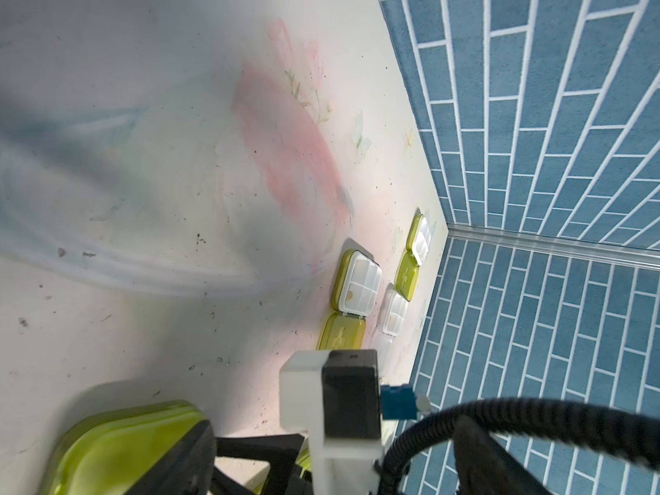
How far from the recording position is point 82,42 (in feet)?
0.384

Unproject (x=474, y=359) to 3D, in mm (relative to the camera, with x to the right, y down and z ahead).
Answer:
(398, 291, 742)

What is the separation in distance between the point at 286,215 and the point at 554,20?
1.039 ft

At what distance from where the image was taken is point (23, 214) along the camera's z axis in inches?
4.29

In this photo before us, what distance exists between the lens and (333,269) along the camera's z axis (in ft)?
1.008

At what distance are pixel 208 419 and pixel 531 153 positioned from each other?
22.16 inches

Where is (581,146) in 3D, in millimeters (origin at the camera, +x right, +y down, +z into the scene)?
(373, -139, 414)

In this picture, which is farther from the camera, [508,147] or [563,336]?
[563,336]

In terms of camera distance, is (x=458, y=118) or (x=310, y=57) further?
(x=458, y=118)

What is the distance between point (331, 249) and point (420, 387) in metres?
0.673

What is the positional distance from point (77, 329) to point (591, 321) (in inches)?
36.32

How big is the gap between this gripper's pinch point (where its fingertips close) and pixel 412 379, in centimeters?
81.1

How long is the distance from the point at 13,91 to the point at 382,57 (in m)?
0.303

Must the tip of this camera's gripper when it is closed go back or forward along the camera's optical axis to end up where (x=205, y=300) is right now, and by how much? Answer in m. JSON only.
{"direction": "forward", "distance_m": 0.088}

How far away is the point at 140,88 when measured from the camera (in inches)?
5.32

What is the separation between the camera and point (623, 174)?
43.6cm

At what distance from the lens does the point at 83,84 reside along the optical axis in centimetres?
11.9

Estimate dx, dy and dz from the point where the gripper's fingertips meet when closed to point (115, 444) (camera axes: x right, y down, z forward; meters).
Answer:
(-0.110, 0.036, 0.043)

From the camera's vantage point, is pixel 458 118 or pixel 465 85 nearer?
pixel 465 85

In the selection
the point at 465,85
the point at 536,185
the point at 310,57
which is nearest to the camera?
the point at 310,57

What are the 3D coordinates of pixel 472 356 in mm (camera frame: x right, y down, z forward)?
(396, 283, 746)

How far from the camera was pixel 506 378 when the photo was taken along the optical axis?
696 millimetres

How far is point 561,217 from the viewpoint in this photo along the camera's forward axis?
61.2cm

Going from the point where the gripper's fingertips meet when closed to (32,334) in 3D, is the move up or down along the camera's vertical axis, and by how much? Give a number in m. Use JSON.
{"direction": "up", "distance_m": 0.023}

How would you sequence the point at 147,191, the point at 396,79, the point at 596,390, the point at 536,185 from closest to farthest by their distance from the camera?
the point at 147,191 < the point at 396,79 < the point at 536,185 < the point at 596,390

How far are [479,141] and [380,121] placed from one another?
240 mm

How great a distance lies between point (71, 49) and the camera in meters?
0.114
